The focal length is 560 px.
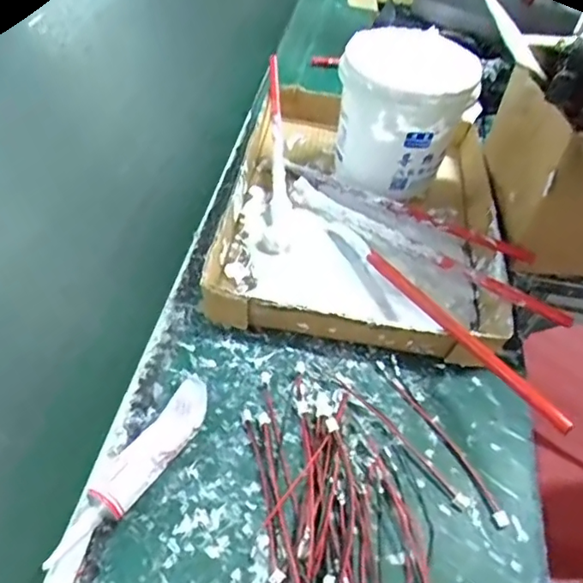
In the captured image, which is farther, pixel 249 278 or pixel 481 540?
pixel 249 278

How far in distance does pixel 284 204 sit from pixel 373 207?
0.086 m

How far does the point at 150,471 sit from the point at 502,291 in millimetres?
291

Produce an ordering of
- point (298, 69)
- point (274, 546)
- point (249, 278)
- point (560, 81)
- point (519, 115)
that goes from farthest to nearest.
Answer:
point (298, 69) > point (519, 115) > point (249, 278) > point (560, 81) > point (274, 546)

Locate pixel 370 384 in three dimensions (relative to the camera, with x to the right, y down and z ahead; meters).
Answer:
(0.059, 0.069, 0.418)

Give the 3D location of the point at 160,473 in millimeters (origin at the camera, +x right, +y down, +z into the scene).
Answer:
(-82, 114, 350)

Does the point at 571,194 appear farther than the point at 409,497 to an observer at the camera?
Yes

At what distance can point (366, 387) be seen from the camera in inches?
16.37

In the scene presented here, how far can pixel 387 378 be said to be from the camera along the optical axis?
1.382 feet

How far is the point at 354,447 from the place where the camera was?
37.9 cm

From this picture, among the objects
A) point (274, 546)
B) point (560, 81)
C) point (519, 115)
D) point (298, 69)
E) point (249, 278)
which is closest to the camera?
point (274, 546)

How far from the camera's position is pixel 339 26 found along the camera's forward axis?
820mm

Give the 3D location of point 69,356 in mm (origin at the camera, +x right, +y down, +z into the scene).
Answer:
(-346, 101, 872)

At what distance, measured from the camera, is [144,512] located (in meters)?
0.342

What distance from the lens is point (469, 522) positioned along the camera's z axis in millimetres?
354

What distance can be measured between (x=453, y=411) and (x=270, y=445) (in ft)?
0.448

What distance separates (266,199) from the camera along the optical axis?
0.543m

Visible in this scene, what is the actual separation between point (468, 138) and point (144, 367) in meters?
0.464

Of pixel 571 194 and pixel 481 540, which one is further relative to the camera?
pixel 571 194

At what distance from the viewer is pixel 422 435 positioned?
0.390 m

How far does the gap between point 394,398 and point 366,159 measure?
0.249 metres

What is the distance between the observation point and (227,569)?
0.324 metres

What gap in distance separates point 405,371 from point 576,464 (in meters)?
0.605
